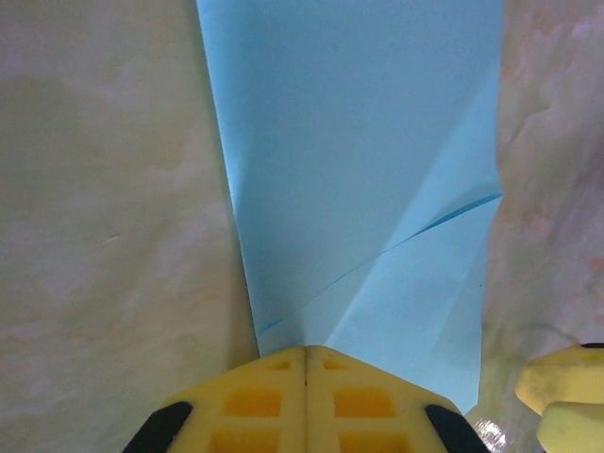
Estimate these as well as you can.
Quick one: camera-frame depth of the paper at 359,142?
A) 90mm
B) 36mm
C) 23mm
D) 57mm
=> A)
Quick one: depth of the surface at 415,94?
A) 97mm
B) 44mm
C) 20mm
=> A)
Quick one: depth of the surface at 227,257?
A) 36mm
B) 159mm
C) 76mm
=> C)
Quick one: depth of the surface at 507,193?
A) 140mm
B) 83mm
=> A)
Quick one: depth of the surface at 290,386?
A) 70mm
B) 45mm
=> A)
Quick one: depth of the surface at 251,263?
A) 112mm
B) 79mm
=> B)
